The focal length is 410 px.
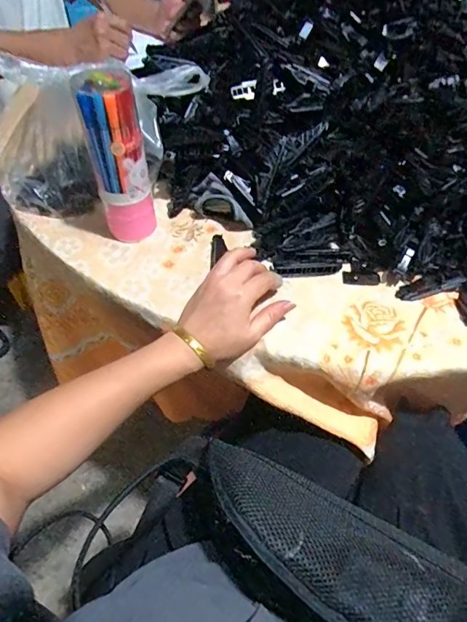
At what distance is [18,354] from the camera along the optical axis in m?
1.294

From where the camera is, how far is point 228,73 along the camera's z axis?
53.1 centimetres

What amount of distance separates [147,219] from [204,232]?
2.93 inches

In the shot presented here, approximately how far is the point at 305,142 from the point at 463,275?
24.1 cm

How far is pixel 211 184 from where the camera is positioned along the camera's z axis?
515mm

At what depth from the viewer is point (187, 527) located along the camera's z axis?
0.426 m

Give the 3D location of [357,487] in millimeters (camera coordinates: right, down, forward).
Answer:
(142, 202, 467)

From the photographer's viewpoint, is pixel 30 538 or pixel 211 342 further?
pixel 30 538

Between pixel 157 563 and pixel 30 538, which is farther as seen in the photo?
pixel 30 538

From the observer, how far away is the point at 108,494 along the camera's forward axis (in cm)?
103.7

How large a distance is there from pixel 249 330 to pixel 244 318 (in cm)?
1.3

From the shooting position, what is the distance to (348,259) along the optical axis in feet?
1.599

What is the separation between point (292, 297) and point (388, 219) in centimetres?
14.7

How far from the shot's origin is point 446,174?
0.466 meters

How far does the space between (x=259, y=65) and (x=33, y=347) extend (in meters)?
1.126

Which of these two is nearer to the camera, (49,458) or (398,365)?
(49,458)

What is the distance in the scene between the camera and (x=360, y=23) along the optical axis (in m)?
0.521

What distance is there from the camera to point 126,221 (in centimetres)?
47.2

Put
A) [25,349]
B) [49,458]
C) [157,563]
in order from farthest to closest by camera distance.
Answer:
[25,349], [157,563], [49,458]

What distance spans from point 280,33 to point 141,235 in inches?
13.15

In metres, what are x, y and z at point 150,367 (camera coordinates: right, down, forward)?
(-0.077, 0.052, 0.376)

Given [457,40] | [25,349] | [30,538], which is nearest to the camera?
[457,40]

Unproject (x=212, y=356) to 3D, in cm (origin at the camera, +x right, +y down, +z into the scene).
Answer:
(-2.0, 4.3, 39.0)
